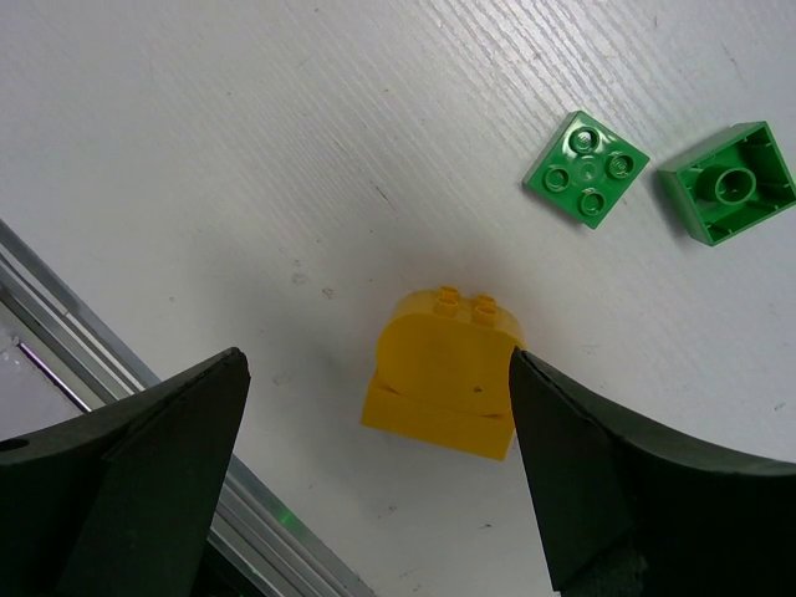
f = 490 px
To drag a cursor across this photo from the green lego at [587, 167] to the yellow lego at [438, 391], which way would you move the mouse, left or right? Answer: Left.
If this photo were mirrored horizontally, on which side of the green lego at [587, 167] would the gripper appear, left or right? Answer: Right.
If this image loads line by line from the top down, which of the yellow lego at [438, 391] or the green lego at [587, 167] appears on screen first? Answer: The green lego.
